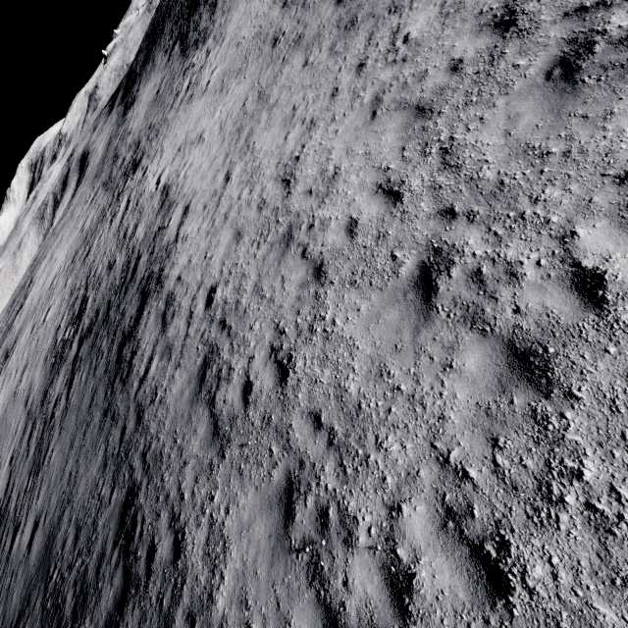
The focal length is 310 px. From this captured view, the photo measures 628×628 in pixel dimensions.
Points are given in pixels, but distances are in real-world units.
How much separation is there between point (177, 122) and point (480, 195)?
25007mm

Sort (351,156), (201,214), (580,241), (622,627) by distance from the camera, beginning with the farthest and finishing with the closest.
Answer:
(201,214)
(351,156)
(580,241)
(622,627)

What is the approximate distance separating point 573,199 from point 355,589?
575 centimetres

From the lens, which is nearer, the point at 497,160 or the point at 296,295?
the point at 497,160

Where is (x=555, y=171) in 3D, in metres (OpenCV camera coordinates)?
(3.44, -2.03, 4.46)

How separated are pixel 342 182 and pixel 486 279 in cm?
442

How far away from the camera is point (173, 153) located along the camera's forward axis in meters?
20.0

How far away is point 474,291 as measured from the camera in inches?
176

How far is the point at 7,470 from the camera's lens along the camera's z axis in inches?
706

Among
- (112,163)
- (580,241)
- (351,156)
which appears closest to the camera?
(580,241)

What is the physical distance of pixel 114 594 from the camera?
7.20 metres

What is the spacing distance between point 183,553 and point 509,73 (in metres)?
10.9

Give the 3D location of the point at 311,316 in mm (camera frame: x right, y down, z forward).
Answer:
(-49, 49, 6309)

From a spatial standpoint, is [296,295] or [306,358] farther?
[296,295]

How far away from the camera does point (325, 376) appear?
549cm

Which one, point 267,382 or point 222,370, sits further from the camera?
point 222,370

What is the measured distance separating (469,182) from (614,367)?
348cm

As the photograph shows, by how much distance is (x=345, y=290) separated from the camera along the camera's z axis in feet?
19.7

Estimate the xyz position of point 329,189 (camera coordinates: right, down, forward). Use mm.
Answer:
(374, -3056, 7730)

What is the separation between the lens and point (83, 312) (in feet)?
59.9

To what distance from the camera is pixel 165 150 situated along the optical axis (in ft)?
71.2

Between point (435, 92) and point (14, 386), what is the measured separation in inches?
1255

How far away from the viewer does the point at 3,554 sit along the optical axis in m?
14.1
